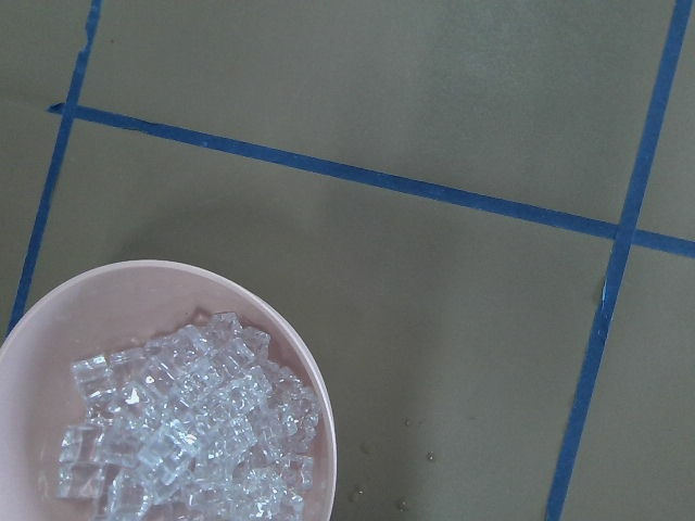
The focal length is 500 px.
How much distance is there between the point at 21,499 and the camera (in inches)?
11.66

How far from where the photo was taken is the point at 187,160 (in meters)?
0.365

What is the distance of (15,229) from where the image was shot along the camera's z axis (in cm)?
38.4

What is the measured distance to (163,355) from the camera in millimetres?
317

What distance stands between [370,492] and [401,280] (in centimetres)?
14.4

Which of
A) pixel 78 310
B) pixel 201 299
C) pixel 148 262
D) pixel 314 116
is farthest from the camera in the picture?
pixel 314 116

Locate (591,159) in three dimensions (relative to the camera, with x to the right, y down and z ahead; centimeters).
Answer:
(15.6, -6.4, 32.4)

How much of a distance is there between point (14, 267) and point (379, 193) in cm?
28.4

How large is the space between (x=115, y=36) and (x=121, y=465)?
0.305 m

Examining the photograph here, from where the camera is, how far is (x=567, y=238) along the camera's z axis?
1.064ft

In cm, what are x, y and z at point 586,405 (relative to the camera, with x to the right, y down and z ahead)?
(15.1, 9.3, 31.9)

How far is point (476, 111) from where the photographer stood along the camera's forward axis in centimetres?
33.6

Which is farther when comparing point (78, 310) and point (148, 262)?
point (78, 310)

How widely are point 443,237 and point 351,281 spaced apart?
69 mm

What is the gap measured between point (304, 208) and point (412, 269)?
0.086m

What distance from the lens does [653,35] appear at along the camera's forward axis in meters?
0.321

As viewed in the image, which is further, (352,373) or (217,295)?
(352,373)

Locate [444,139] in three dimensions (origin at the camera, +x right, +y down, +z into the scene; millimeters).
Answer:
(64, -80, 338)

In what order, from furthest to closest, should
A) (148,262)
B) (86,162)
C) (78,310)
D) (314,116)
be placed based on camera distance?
1. (86,162)
2. (314,116)
3. (78,310)
4. (148,262)

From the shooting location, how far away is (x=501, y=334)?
32.8cm

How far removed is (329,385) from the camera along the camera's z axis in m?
0.344

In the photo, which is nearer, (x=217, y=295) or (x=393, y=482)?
(x=217, y=295)

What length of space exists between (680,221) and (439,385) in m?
0.184
